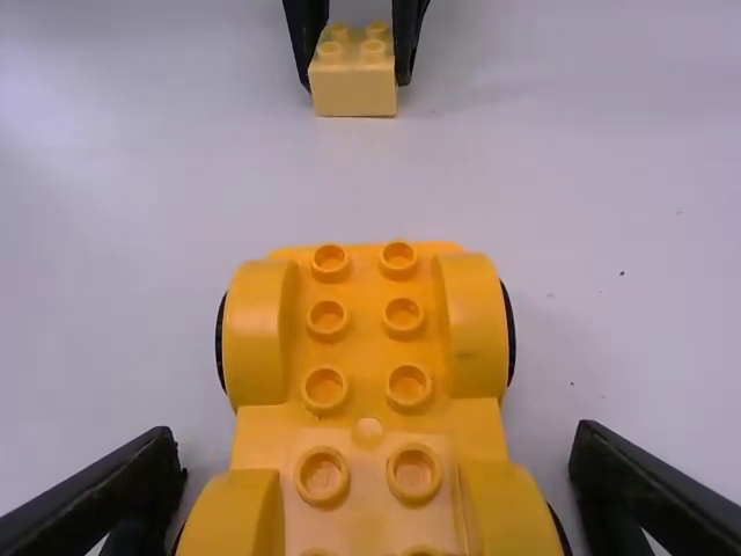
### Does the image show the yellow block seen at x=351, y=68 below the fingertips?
no

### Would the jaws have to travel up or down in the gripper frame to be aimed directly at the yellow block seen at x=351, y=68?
up

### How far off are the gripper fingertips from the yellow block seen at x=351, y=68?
135 millimetres

